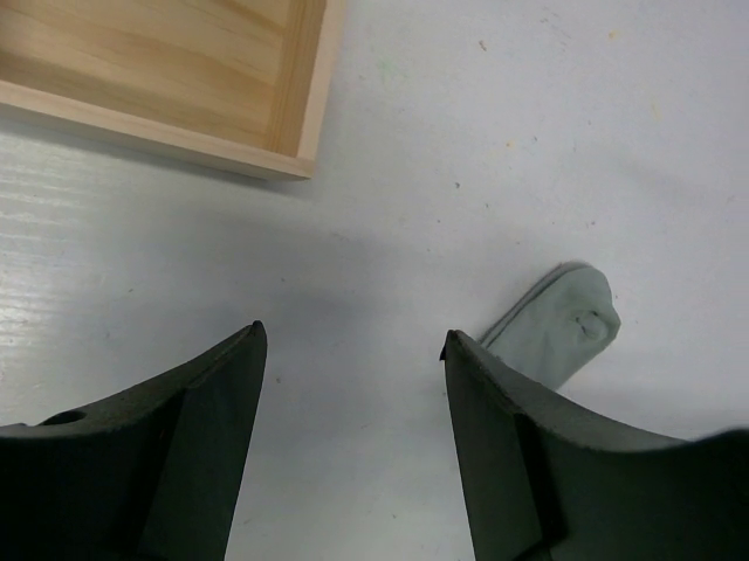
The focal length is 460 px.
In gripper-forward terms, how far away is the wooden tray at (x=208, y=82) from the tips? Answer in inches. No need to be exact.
4 in

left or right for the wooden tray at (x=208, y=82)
Left

